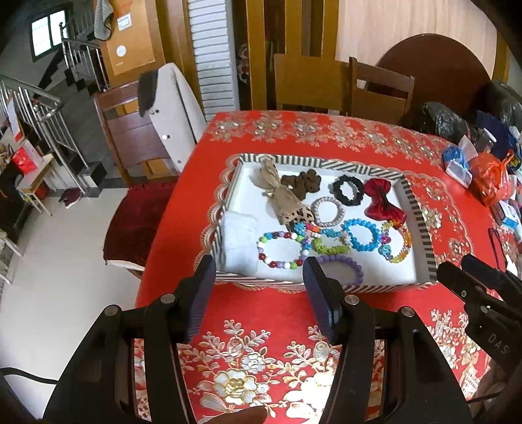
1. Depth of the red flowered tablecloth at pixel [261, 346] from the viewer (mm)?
About 202 mm
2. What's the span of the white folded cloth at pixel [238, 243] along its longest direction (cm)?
About 7.9 cm
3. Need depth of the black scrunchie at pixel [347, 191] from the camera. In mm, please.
About 343 mm
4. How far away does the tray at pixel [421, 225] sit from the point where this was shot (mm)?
About 260 mm
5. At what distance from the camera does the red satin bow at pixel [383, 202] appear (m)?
About 0.306 m
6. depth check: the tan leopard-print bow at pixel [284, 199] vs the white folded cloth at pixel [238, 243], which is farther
The tan leopard-print bow
